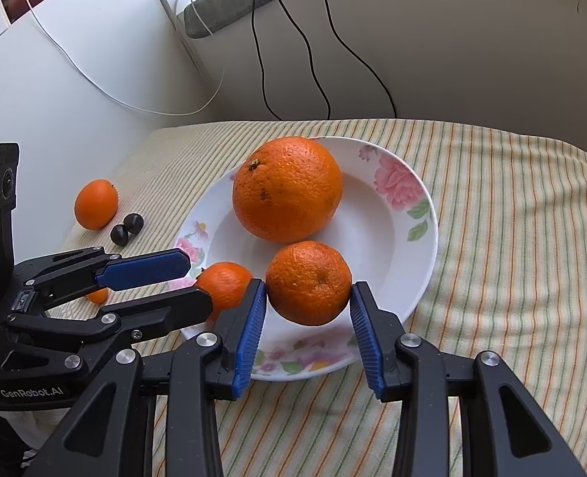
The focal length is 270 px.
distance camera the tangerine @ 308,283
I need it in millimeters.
Roughly 112 millimeters
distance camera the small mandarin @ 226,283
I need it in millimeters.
Roughly 139 millimeters
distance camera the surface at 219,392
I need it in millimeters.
Roughly 69 millimeters
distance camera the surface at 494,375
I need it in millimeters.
Roughly 55 millimeters
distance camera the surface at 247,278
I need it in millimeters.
Roughly 145 millimeters
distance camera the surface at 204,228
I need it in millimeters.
Roughly 209 millimeters
